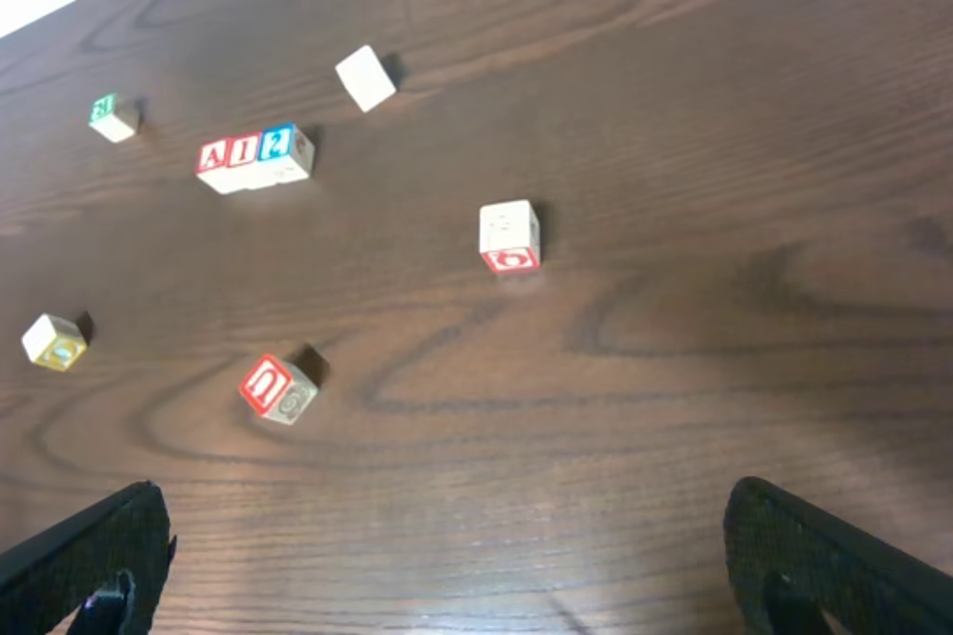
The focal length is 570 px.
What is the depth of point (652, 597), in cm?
26.7
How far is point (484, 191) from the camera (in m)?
0.381
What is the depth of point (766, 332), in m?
0.288
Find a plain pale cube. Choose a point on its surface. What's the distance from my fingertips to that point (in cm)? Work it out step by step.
Where the fingertips would meet: at (436, 525), depth ≈ 9.5 cm
Plain pale cube: at (369, 87), depth ≈ 43.5 cm
Ahead = object depth - fingertip depth = 43.5 - 9.5 = 34.0 cm
Right of the fingertips ≈ -5.2 cm
Down from the fingertips ≈ -20.8 cm
Total distance = √(ahead² + right² + down²) = √(34.0² + (-5.2)² + (-20.8)²) = 40.2 cm
